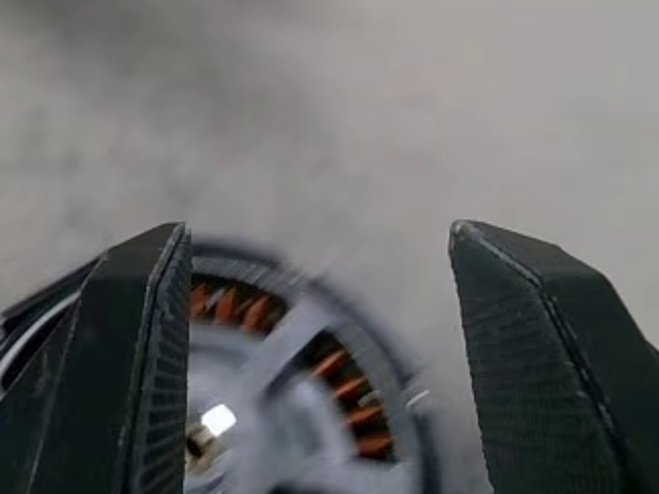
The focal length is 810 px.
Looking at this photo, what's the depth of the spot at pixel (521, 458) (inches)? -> Close to 3.3 in.
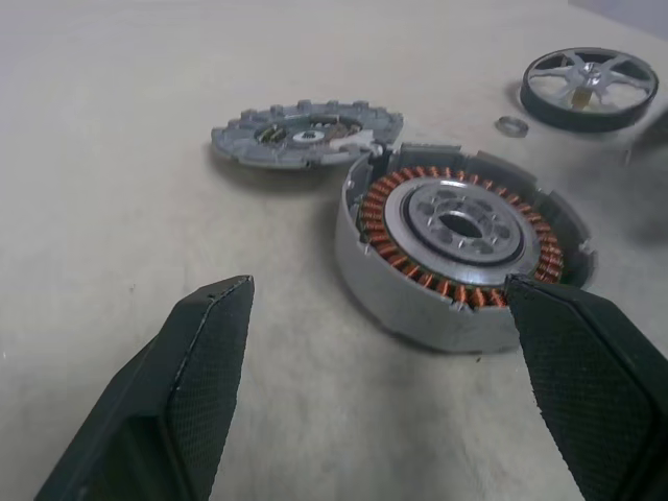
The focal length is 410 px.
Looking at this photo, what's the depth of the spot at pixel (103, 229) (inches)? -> Close to 5.4 in.
